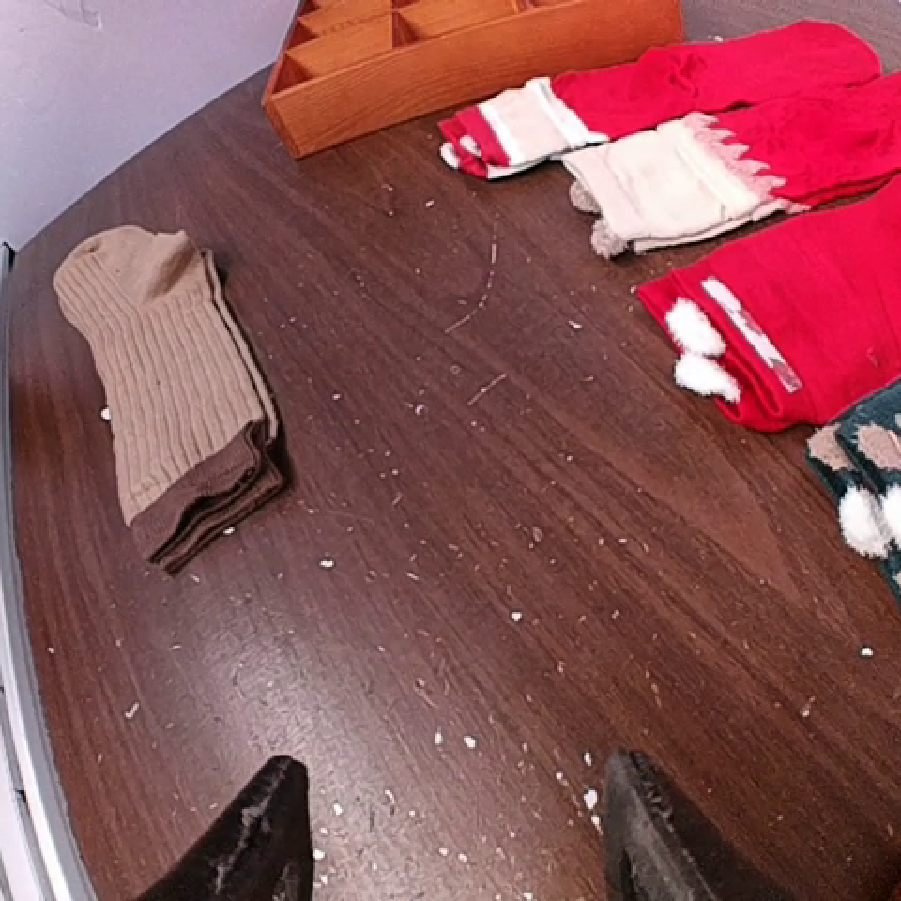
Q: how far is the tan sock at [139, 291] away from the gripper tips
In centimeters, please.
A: Roughly 34.1 cm
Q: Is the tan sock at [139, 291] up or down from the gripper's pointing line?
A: Up
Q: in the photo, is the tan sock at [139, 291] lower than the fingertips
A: No
